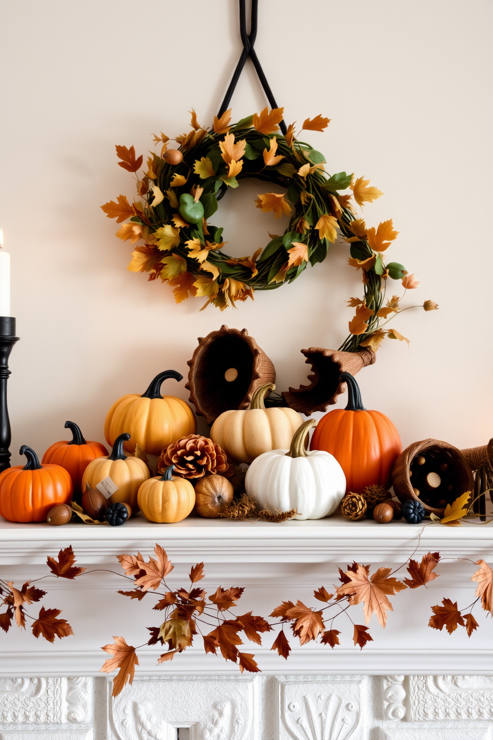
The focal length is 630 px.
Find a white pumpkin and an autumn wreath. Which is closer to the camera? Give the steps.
White pumpkin: at (297, 479), depth ≈ 85.1 cm
Autumn wreath: at (287, 253), depth ≈ 102.8 cm
Compare the depths: 85.1 < 102.8
Closer: white pumpkin
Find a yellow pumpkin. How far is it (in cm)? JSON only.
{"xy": [255, 428], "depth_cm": 92.6}
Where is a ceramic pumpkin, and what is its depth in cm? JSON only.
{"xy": [359, 440], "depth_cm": 91.4}
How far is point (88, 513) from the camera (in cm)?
86.1
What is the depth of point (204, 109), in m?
1.089
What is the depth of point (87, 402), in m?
1.080
